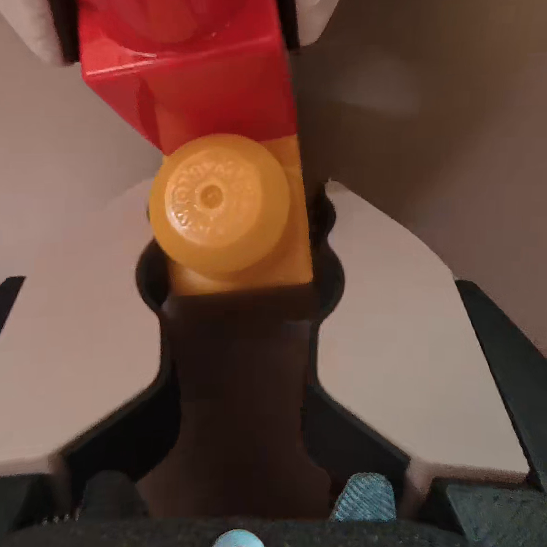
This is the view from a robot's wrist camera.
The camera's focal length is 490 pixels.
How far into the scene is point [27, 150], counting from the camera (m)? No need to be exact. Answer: Estimated at 0.15 m.
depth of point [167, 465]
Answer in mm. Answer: 139 mm or so.
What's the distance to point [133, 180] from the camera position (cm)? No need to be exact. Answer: The camera is 15 cm from point [133, 180].
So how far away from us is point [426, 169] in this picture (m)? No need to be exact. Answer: I'd estimate 0.15 m.
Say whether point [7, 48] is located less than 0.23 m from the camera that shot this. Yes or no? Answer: yes
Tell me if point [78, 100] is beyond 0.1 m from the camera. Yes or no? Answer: yes
